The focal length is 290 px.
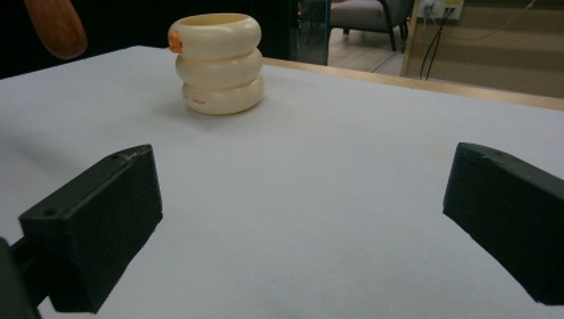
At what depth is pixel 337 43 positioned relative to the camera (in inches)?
142.81

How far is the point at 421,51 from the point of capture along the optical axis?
4.627ft

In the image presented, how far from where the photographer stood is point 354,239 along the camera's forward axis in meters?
0.188

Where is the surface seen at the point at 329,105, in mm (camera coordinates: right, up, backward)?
(61, 69, -362)

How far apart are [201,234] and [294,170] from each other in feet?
0.314

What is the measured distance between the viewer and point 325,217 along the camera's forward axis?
20.5cm

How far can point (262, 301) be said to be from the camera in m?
0.156

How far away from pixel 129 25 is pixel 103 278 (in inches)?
42.69

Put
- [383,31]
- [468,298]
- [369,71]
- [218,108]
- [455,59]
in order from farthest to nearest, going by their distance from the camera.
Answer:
[383,31]
[369,71]
[455,59]
[218,108]
[468,298]

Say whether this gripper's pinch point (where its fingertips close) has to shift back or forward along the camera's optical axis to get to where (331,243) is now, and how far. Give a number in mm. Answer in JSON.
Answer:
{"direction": "forward", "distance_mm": 74}

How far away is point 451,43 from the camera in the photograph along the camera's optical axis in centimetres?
132.3

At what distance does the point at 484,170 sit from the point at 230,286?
13.8cm

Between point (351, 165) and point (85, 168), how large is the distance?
0.799 feet

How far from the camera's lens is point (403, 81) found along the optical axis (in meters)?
0.480

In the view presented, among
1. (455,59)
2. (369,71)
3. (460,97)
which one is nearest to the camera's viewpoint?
(460,97)

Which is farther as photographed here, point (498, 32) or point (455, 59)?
point (455, 59)

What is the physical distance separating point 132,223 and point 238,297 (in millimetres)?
100

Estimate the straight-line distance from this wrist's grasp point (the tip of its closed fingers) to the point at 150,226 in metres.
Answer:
0.056

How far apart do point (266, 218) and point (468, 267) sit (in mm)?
128

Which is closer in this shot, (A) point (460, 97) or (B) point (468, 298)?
(B) point (468, 298)

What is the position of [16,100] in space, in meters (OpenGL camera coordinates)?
(-0.377, 0.086, -0.409)

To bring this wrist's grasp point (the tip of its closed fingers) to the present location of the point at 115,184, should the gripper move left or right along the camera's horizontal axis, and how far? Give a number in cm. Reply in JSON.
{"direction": "left", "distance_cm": 5.0}

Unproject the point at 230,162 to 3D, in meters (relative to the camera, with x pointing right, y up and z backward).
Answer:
(-0.046, -0.002, -0.265)

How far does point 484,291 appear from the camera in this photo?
15.6 centimetres

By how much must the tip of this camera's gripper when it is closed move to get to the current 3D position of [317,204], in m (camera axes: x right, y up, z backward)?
(0.018, -0.025, -0.105)

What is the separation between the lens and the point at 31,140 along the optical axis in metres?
0.313

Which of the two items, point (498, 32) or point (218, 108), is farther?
point (498, 32)
